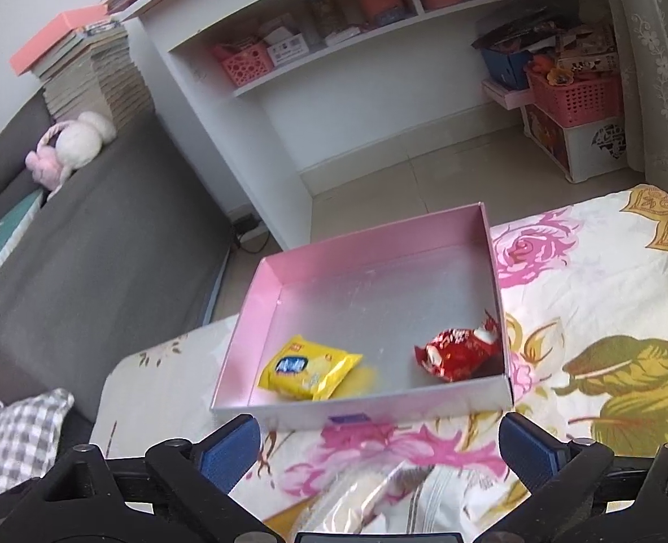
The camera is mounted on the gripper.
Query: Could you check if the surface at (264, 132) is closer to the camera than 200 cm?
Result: Yes
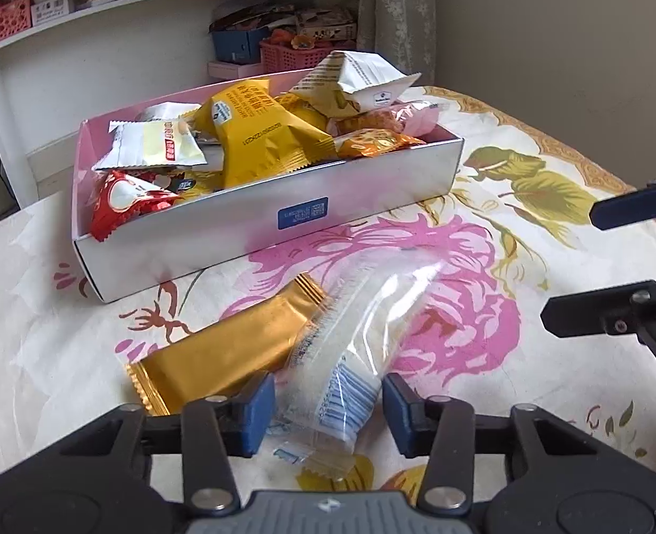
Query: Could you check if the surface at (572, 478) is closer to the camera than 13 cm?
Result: Yes
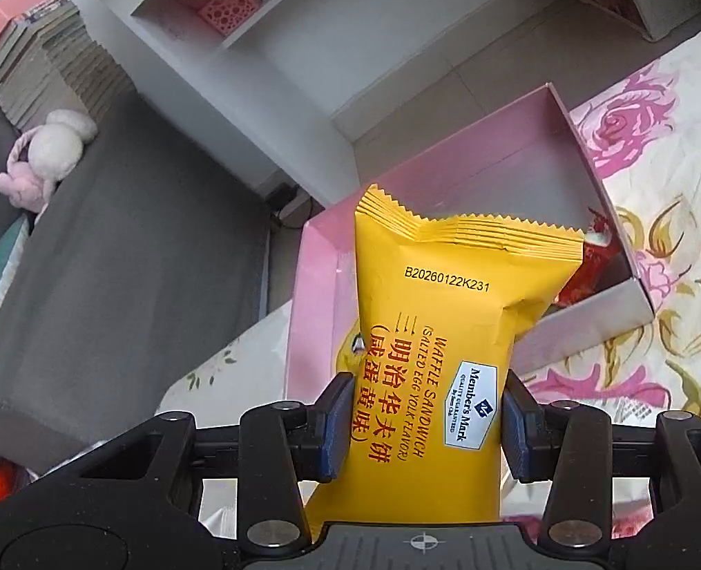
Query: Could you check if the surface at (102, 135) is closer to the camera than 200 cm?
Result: Yes
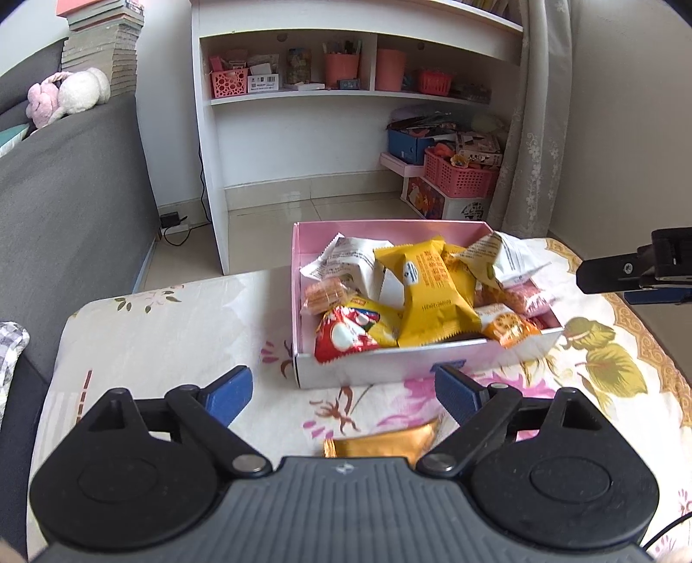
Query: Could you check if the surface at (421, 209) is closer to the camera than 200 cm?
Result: Yes
